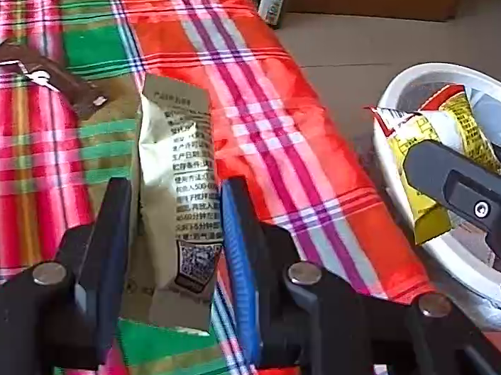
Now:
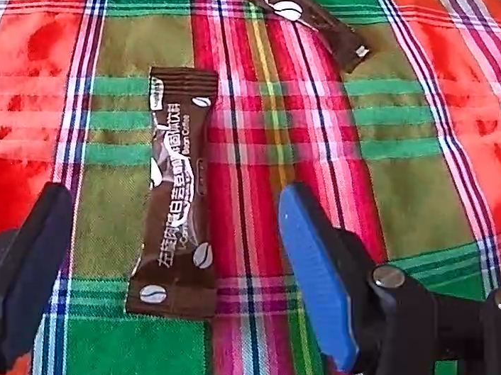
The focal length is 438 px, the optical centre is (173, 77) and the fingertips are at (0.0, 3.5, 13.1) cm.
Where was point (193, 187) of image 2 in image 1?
out of view
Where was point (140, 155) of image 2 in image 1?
out of view
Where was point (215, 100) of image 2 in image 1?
out of view
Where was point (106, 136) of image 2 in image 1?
out of view
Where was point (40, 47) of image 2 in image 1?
out of view
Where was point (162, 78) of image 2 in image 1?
out of view
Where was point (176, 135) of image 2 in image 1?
out of view
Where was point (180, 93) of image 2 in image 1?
out of view
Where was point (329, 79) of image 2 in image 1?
[67, 127]
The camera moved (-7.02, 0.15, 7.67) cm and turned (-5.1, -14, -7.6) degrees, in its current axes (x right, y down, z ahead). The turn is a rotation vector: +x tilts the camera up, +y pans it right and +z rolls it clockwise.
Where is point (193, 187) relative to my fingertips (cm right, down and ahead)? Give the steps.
Match in image 1: out of view, so can't triangulate
Depth by eye ≈ 13.8 cm
Right of the camera = (x − centre x) × depth ÷ focal length = (193 − 173) × 13.8 ÷ 438 = 0.6 cm
Down from the camera = (y − centre y) × depth ÷ focal length = (187 − 77) × 13.8 ÷ 438 = 3.5 cm
Offset = (right, down, depth) − fingertips = (0.6, 3.5, 13.8) − (0.0, 3.5, 13.1) = (0.6, 0.0, 0.7) cm
Between the fingers? maybe
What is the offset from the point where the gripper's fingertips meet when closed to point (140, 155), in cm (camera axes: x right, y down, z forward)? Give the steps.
Match in image 1: out of view, so can't triangulate
Depth by eye ≈ 15.8 cm
Right of the camera = (x − centre x) × depth ÷ focal length = (140 − 173) × 15.8 ÷ 438 = -1.2 cm
Down from the camera = (y − centre y) × depth ÷ focal length = (155 − 77) × 15.8 ÷ 438 = 2.8 cm
Offset = (right, down, depth) − fingertips = (-1.2, 2.8, 15.8) − (0.0, 3.5, 13.1) = (-1.2, -0.7, 2.7) cm
Between the fingers? no
